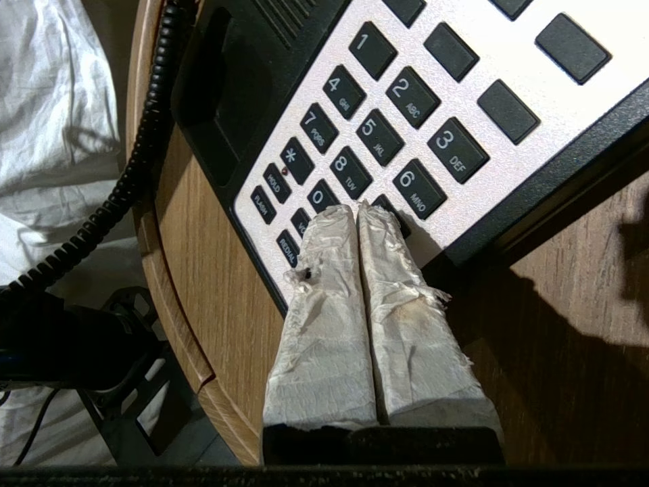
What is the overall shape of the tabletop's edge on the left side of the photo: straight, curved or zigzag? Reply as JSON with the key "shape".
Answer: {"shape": "curved"}
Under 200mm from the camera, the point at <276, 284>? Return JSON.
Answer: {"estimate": true}
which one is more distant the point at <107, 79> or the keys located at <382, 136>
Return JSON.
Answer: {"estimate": "point at <107, 79>"}
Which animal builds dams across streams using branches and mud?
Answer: The beaver
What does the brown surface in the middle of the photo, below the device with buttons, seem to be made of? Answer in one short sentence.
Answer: It seems to be made of wood or a wood-look material.
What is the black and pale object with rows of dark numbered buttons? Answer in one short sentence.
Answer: It is a desk telephone.
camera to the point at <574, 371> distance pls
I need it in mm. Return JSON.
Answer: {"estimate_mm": 140}
